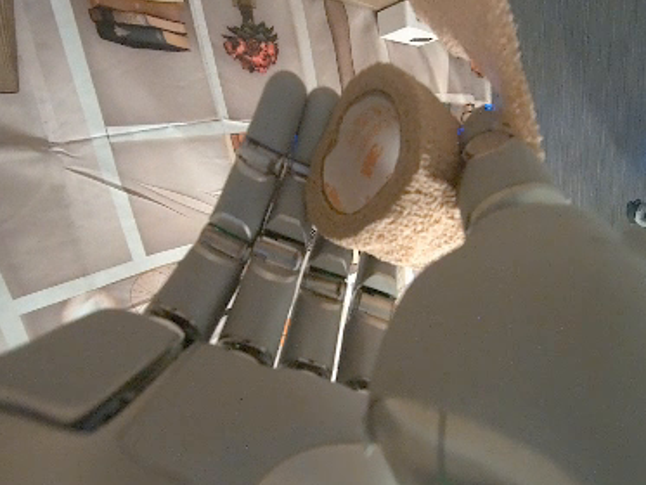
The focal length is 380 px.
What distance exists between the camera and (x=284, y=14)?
2.154 ft

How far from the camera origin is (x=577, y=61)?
5.275 ft

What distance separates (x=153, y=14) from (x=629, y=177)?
1.814 metres

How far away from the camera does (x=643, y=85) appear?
1.488m

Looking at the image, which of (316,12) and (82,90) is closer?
(82,90)

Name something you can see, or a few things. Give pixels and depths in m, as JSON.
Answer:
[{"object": "roll", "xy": [381, 163], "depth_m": 0.105}]

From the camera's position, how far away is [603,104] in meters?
1.580

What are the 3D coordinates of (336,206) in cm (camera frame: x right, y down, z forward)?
(0.4, -0.9, 11.2)

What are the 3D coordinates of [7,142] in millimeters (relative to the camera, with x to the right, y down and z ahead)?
(-334, -95, 435)

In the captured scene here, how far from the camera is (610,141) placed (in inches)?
62.49

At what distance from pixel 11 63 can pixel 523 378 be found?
55.6 centimetres

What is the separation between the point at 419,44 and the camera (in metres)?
0.890

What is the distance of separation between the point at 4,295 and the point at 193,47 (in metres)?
0.365

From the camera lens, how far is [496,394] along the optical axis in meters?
0.048

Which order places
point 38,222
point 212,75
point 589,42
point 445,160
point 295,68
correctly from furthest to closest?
1. point 589,42
2. point 295,68
3. point 212,75
4. point 38,222
5. point 445,160

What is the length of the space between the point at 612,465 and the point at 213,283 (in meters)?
0.084

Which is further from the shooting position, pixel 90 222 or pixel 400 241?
pixel 90 222

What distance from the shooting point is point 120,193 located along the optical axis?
0.507 m
